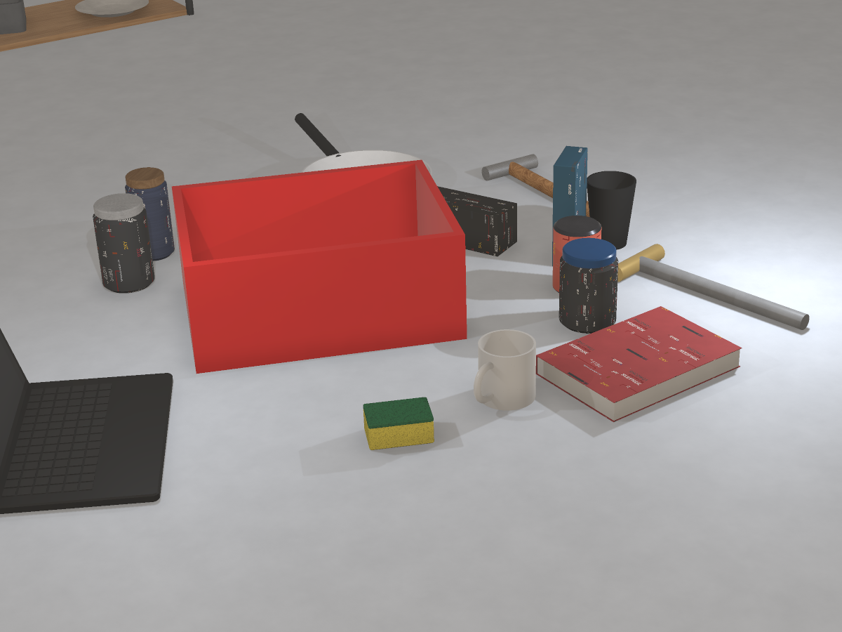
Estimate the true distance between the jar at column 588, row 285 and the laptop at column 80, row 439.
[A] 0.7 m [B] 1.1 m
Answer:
[A]
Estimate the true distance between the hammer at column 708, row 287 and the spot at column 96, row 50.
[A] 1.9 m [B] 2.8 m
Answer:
[A]
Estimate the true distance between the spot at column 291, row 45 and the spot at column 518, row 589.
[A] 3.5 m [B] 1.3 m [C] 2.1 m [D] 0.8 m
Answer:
[C]
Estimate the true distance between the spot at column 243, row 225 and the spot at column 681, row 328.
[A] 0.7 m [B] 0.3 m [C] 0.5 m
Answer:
[A]
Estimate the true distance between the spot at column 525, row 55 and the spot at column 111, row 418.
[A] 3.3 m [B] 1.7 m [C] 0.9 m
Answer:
[B]
